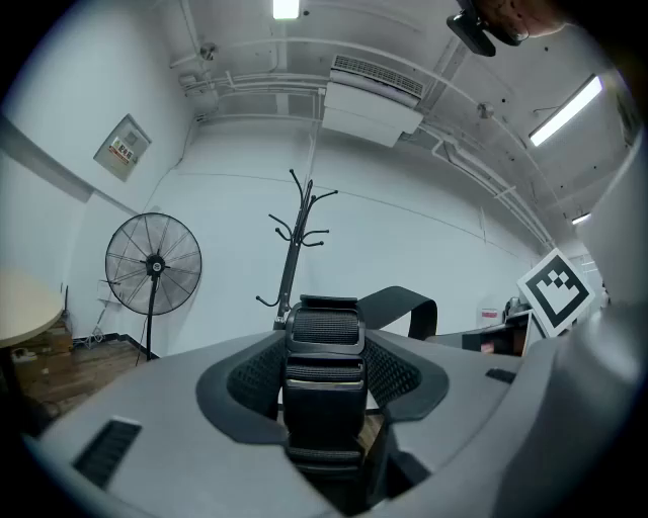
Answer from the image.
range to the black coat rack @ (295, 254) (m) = 0.80
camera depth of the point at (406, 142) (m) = 1.81
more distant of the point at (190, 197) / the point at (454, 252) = point at (454, 252)
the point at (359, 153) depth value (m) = 1.78
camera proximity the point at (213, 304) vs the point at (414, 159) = point at (213, 304)
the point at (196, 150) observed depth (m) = 1.55
